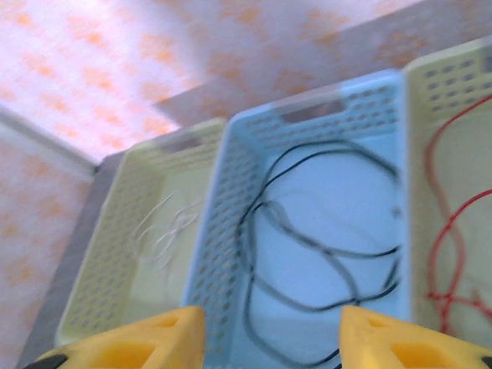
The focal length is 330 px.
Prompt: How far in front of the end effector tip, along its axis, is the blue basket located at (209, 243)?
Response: It's 23.0 centimeters.

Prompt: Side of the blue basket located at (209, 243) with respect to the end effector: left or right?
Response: The blue basket located at (209, 243)? left.

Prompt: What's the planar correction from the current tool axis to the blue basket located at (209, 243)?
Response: Move the gripper 6.7 centimeters left and 12.7 centimeters down.

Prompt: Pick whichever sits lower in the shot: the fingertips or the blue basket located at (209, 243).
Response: The fingertips are lower in the shot.

